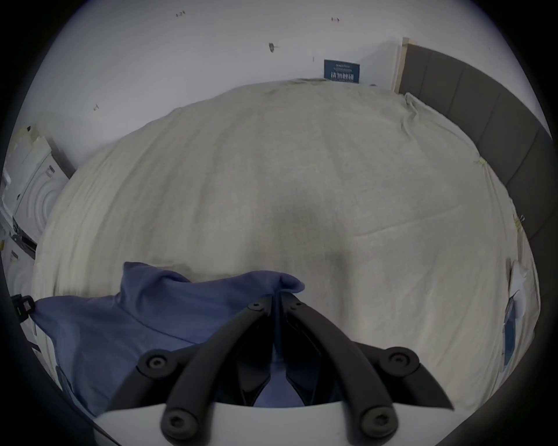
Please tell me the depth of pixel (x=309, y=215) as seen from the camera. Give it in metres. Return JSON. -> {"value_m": 0.173}
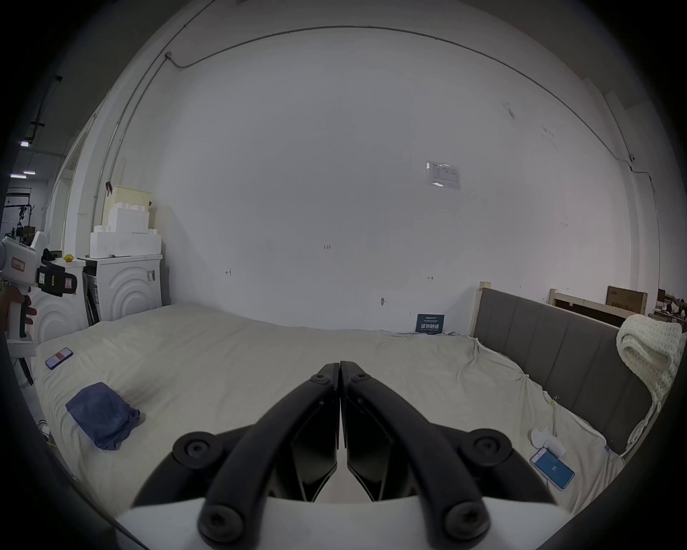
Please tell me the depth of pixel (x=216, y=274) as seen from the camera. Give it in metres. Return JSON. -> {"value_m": 1.197}
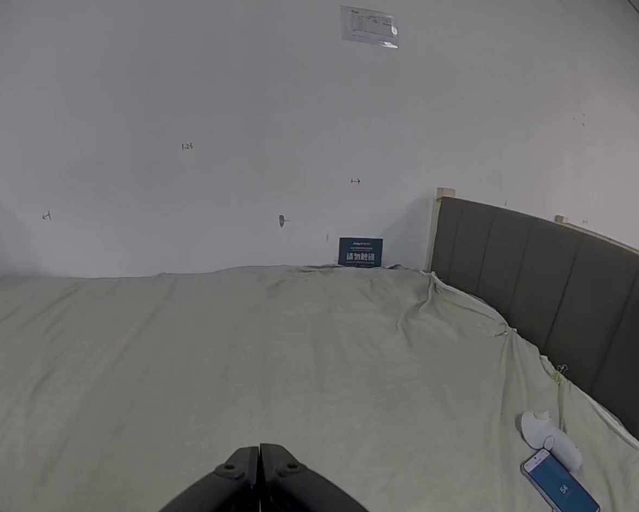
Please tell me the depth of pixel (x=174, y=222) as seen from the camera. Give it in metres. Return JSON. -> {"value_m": 1.062}
